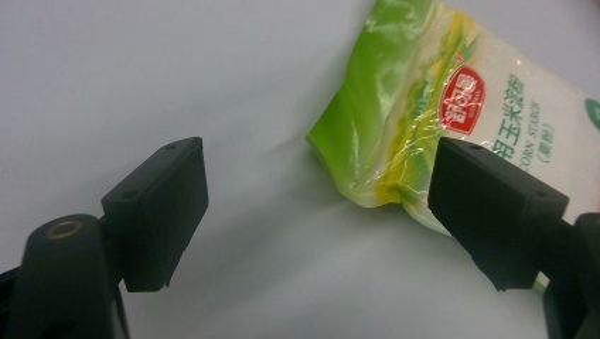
closest to lens, point column 423, row 280 or point column 439, row 24 = Point column 423, row 280.
depth at point column 229, row 122 = 15.4 centimetres.
more distant: point column 41, row 24 or point column 551, row 223 = Point column 41, row 24.
measured distance point column 551, row 223 to point column 423, row 280 = 9.2 centimetres.
point column 266, row 47 depth from viewpoint = 17.1 centimetres.
sensor-to-point column 453, row 45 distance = 17.3 centimetres.
